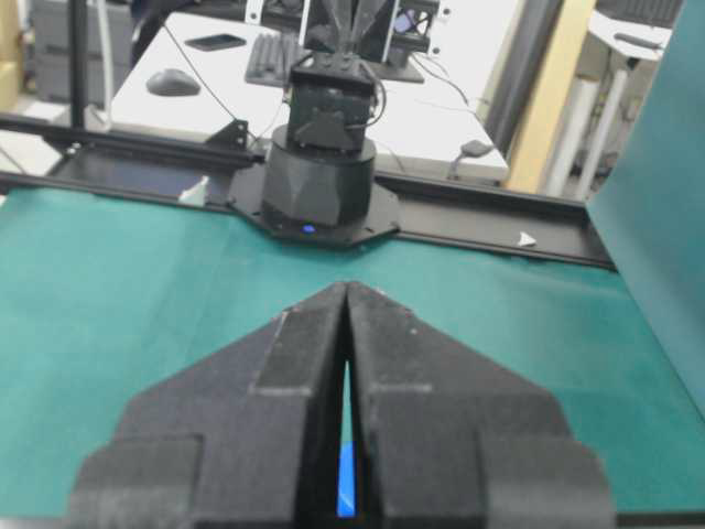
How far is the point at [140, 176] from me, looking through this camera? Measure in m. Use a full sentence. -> Relative to the camera, the point at [140, 176] sits at a depth of 0.832 m.
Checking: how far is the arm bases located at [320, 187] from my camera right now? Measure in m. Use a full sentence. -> The estimated depth of the arm bases located at [320, 187] from the camera is 0.757 m.
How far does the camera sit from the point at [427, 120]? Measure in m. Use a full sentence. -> The z-distance from the camera to the point at [427, 120] is 1.272 m.
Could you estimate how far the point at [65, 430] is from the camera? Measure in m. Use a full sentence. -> The picture puts the point at [65, 430] at a depth of 0.487 m.
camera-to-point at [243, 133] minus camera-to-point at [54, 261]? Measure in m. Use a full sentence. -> The range offset of the point at [243, 133] beyond the point at [54, 261] is 0.290 m.
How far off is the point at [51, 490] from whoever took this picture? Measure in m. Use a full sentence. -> In this image, the depth of the point at [51, 490] is roughly 0.443 m.
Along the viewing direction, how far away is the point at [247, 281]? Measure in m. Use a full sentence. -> Measured from the camera, the point at [247, 281] is 0.678 m away.
